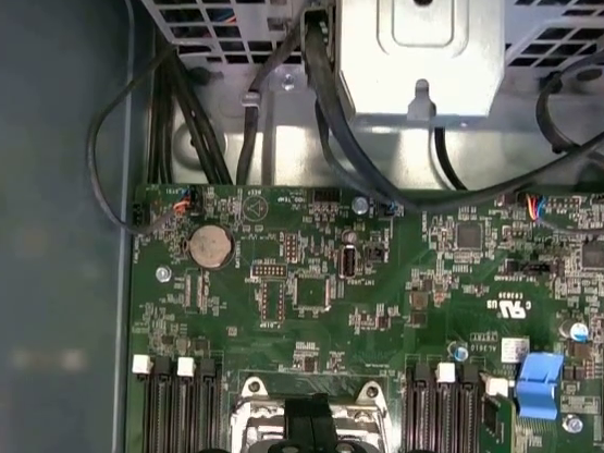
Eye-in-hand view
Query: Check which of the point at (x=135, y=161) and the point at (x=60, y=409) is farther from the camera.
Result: the point at (x=135, y=161)
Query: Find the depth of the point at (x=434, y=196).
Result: 20.8 cm
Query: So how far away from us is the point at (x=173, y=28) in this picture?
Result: 18.6 cm
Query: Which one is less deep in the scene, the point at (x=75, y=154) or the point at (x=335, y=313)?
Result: the point at (x=75, y=154)
